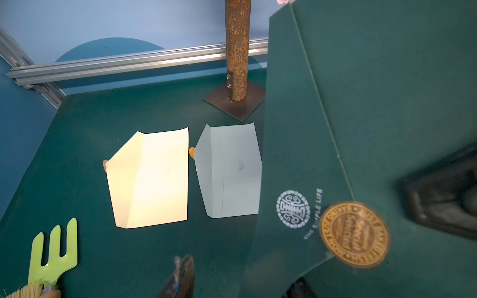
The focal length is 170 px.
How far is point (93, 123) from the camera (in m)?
0.435
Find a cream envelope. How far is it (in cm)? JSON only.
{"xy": [146, 169], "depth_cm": 36.0}
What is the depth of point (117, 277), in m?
0.265
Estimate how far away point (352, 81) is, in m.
0.075
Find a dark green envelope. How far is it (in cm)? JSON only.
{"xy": [371, 102], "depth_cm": 7.2}
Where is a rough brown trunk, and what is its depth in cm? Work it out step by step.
Pixel: (237, 56)
Opposite edges: (226, 50), (248, 50)
Size in pixels = 248 - 226 = 22 px
Actual size ≈ 4.6 cm
Depth = focal length · actual size / size in pixels = 170 · 4.6 / 22 = 35.5 cm
